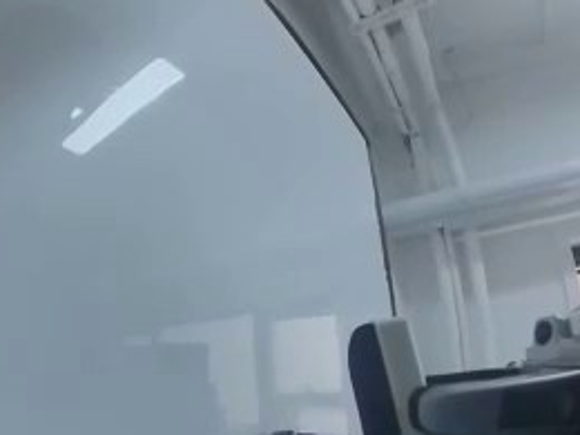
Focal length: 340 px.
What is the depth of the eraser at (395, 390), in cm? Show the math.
Physical span ≈ 3.4 cm
Endpoints: (356, 399), (419, 385)
Span in the image = √((419 - 356)² + (399 - 385)²) = 65 px
Depth = focal length × physical span / span in the image = 340 × 3.4 / 65 = 17.8 cm
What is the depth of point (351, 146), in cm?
61.5
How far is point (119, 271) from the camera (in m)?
0.164
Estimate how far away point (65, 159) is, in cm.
14.6
